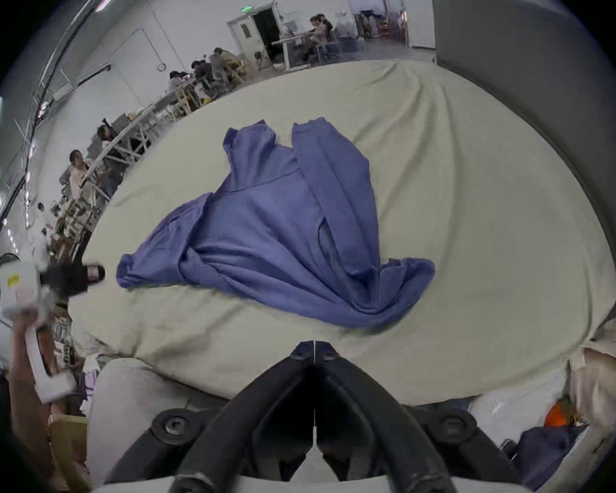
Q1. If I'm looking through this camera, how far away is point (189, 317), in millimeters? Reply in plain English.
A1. Point (189, 317) is at a depth of 256 millimeters.

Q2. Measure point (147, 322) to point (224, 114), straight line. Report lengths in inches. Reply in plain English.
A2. The actual distance between point (147, 322) and point (224, 114) is close to 33.4 inches.

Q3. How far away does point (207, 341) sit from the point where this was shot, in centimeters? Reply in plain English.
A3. Point (207, 341) has a depth from the camera of 23.0 centimeters.

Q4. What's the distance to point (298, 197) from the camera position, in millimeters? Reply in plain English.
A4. From the viewpoint of this photo, point (298, 197) is 302 millimeters away.

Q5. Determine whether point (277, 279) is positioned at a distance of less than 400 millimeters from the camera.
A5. Yes

